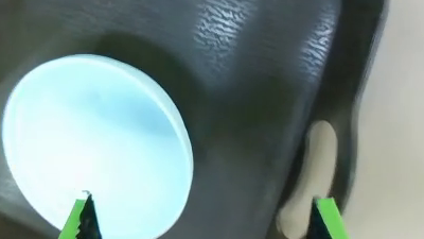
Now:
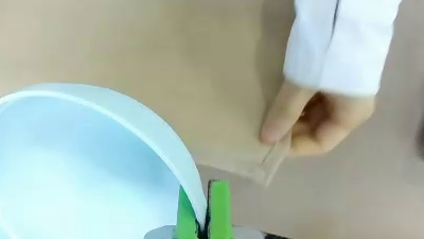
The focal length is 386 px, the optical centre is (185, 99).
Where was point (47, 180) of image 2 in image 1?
out of view
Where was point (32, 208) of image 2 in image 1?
out of view
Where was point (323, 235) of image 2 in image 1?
out of view
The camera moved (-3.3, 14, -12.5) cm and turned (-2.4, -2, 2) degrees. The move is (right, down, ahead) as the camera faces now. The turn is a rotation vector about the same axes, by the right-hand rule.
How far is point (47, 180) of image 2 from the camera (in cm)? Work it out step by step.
In image 1: out of view, so can't triangulate
Depth by eye: about 17.8 cm
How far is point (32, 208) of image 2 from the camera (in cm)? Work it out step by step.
In image 1: out of view, so can't triangulate
Depth by eye: about 18.2 cm
